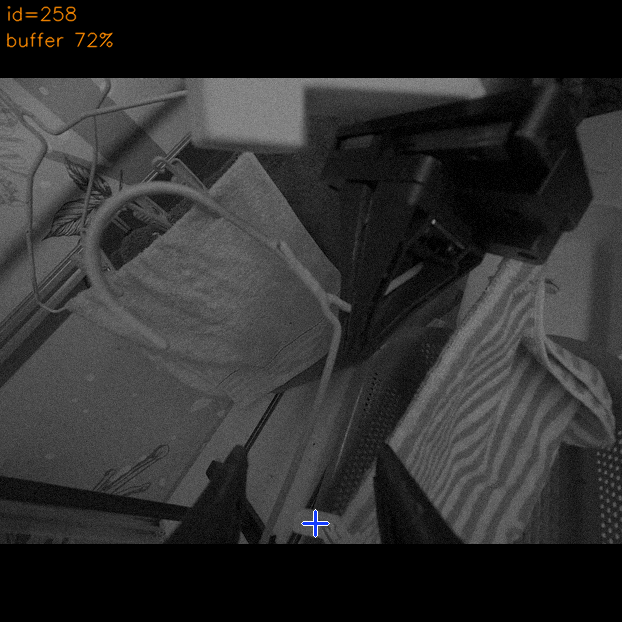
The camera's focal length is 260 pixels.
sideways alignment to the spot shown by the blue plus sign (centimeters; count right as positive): 0.4
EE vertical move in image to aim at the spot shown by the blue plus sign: down
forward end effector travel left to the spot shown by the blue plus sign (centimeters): 2.9
